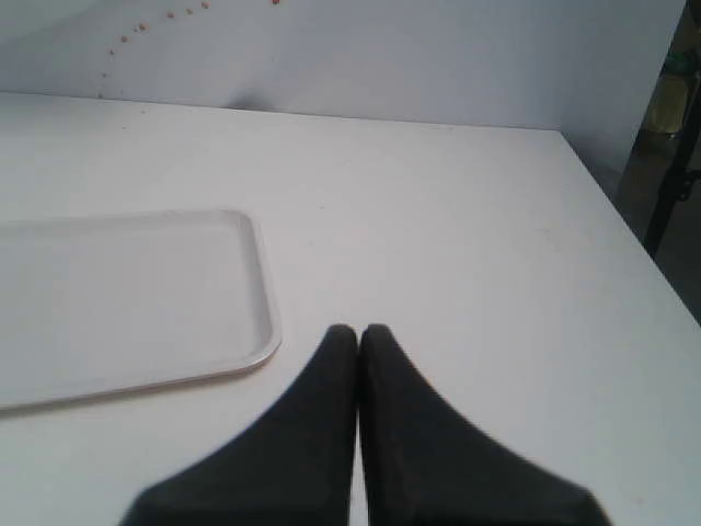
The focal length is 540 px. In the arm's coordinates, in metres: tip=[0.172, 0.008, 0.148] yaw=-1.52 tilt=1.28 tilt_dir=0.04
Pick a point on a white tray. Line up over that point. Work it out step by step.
White tray: pixel (133, 297)
Spot straight below the gripper: below the image
Offset right in the image: about -0.143 m
Offset up in the image: about 0.211 m
Image right, in the arm's axes = (cos(yaw), sin(yaw)) = (cos(-1.52), sin(-1.52)) = (0.051, -0.999)
Image up, in the arm's axes = (-sin(yaw), cos(yaw)) = (0.999, 0.051)
Move = offset right * image right + offset up * image up = -0.143 * (0.051, -0.999) + 0.211 * (0.999, 0.051) = (0.203, 0.154) m
New position = tip + move = (0.172, 0.008) + (0.203, 0.154) = (0.375, 0.162) m
Length of the move = sqrt(0.203^2 + 0.154^2) = 0.255 m
Lined up before the move (within 0.02 m)? 0.255 >= 0.02, so no
